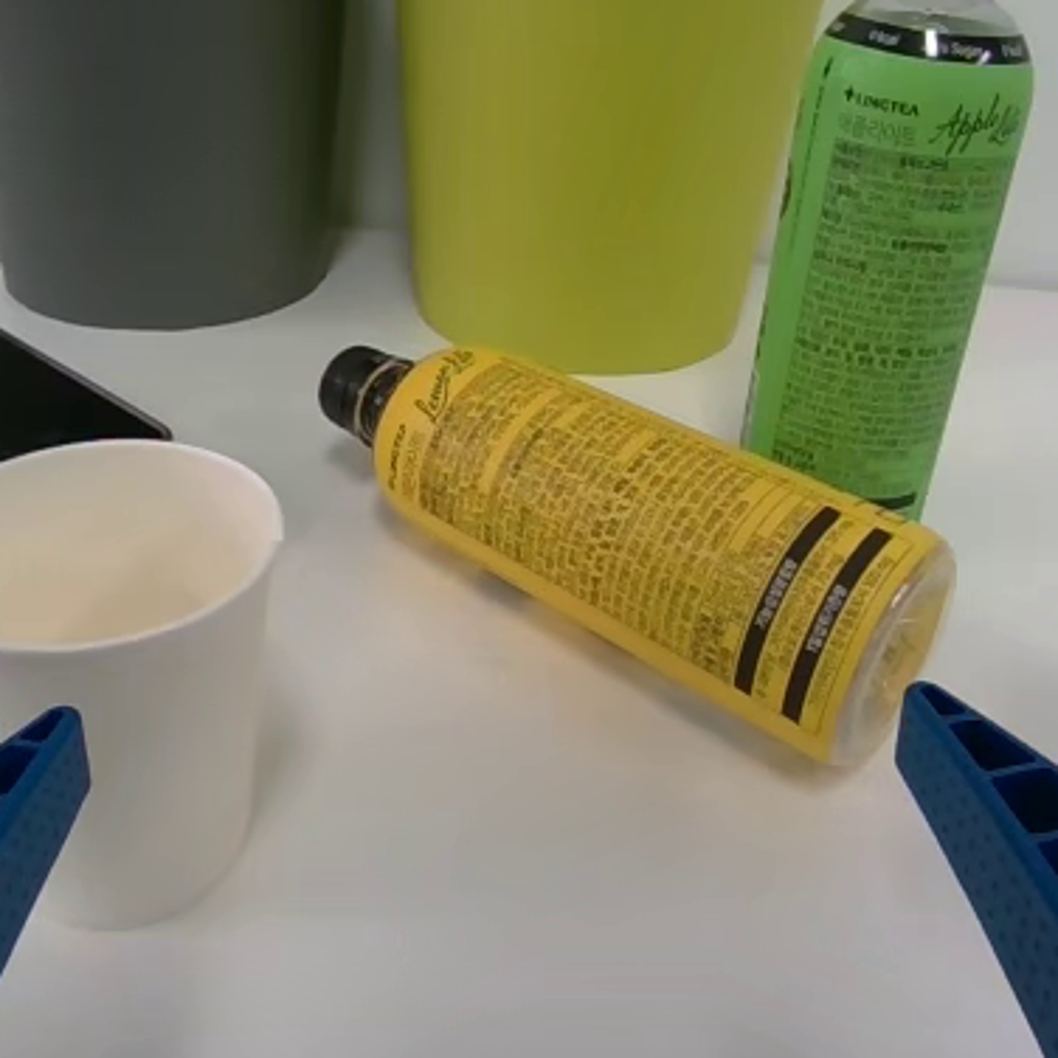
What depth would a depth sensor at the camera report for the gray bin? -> 42.8 centimetres
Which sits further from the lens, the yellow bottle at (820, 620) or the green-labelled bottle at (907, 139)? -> The green-labelled bottle
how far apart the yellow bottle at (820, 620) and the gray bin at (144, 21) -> 33.9 centimetres
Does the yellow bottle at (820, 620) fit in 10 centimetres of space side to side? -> Yes
